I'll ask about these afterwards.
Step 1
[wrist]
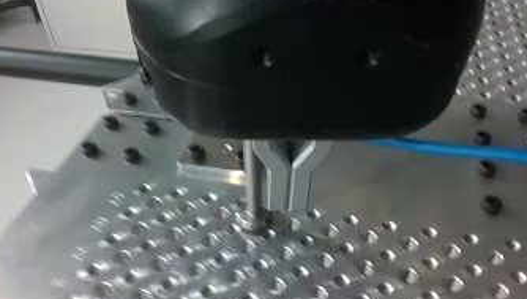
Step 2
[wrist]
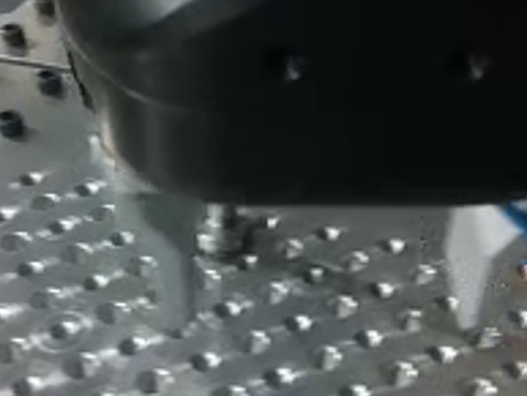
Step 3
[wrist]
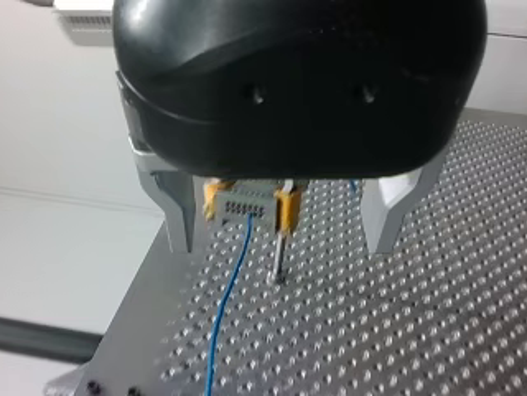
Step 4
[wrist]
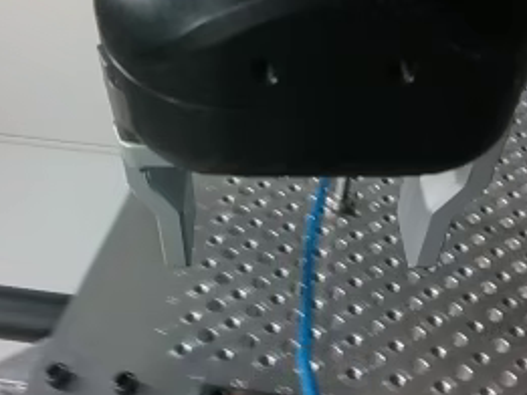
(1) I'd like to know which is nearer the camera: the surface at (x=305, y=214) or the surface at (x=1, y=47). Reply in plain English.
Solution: In this photo, of the surface at (x=305, y=214) and the surface at (x=1, y=47), the one closer to the camera is the surface at (x=305, y=214).
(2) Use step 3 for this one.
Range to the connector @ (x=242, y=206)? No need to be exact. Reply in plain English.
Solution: From where the picture was taken, the connector @ (x=242, y=206) is about 335 millimeters away.
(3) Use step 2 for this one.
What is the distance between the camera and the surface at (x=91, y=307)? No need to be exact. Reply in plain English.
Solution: The camera depth at the surface at (x=91, y=307) is 233 millimeters.
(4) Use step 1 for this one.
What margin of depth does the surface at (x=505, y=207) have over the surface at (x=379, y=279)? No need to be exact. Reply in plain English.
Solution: Taking the surface at (x=379, y=279) as the reference, the surface at (x=505, y=207) is farther away by 35 millimeters.
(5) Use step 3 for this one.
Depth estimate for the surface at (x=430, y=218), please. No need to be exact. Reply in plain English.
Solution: The camera is separated from the surface at (x=430, y=218) by 598 millimeters.
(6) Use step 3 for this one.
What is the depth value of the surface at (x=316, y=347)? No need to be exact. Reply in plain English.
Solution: Seen from the camera, the surface at (x=316, y=347) lies at a depth of 421 millimeters.
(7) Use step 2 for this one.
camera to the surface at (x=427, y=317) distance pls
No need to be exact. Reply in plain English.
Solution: The surface at (x=427, y=317) has a depth from the camera of 232 millimeters.
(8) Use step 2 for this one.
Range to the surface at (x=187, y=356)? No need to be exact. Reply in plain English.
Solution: The camera depth at the surface at (x=187, y=356) is 219 millimeters.
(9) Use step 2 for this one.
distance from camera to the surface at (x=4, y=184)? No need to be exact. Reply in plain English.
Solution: The distance between the camera and the surface at (x=4, y=184) comes out to 277 millimeters.
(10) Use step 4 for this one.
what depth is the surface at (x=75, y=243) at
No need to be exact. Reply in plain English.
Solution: The depth of the surface at (x=75, y=243) is 1341 millimeters.
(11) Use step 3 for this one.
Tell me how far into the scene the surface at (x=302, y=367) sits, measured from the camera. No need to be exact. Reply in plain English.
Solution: The distance between the camera and the surface at (x=302, y=367) comes out to 399 millimeters.
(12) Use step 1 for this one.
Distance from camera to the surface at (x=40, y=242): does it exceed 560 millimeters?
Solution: no
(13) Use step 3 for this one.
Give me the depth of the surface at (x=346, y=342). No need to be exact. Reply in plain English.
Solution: The z-distance from the camera to the surface at (x=346, y=342) is 425 millimeters.
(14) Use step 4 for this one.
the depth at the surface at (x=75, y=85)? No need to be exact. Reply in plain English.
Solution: From the lens, the surface at (x=75, y=85) is about 1495 millimeters away.
